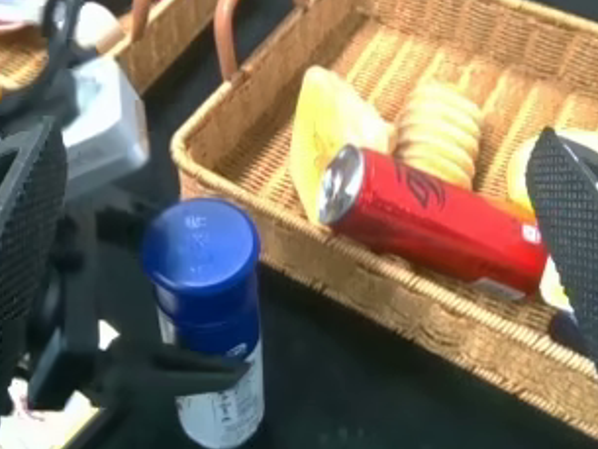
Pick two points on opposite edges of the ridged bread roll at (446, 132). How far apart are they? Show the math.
Actual span ≈ 6.4 cm
Opposite edges: (403, 111), (480, 149)
Span in pixels = √((480 - 403)² + (149 - 111)²) = 86 px
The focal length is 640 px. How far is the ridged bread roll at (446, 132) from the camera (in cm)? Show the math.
Depth = focal length × actual span / span in pixels = 640 × 6.4 / 86 = 47.6 cm
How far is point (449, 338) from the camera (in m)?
0.39
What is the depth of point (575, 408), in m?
0.37
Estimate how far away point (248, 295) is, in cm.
26.9
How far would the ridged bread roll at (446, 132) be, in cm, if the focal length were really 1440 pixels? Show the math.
Depth = focal length × actual span / span in pixels = 1440 × 6.4 / 86 = 107.2 cm
